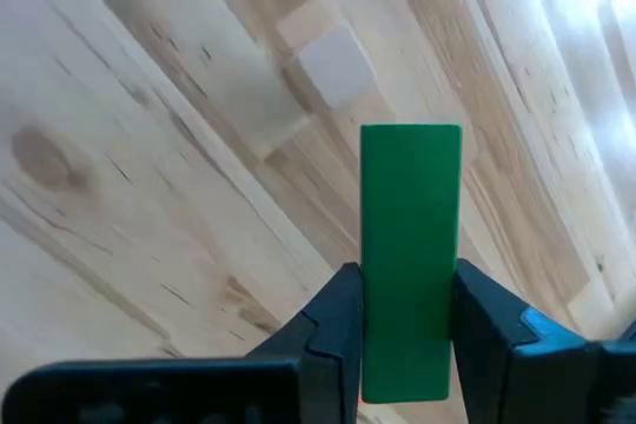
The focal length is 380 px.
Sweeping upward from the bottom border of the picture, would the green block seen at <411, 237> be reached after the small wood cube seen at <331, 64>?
no
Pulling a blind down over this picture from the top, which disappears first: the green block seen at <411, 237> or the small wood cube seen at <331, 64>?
the small wood cube
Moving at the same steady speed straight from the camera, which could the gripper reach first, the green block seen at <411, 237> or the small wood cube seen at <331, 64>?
the green block
